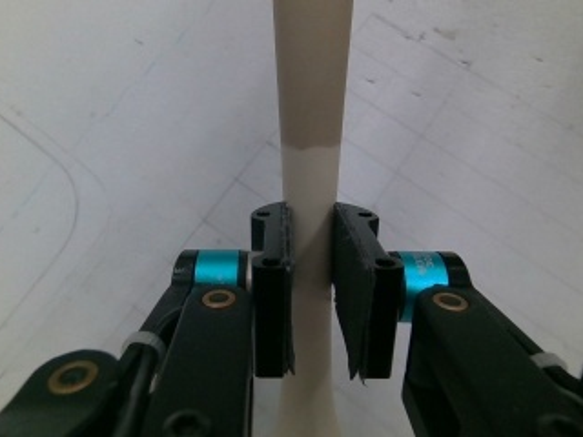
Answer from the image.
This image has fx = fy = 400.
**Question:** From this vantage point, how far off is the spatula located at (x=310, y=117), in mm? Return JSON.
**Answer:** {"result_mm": 85}

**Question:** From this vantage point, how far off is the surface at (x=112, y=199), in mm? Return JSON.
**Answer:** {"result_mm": 146}

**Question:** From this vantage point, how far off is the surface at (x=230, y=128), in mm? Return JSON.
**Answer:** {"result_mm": 157}

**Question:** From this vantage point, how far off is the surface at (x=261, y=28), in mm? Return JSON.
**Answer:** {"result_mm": 170}

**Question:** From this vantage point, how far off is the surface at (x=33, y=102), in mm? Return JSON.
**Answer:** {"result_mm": 155}

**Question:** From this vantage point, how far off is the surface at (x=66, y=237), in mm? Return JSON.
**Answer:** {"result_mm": 141}

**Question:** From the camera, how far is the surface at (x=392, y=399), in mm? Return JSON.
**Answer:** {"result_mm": 133}

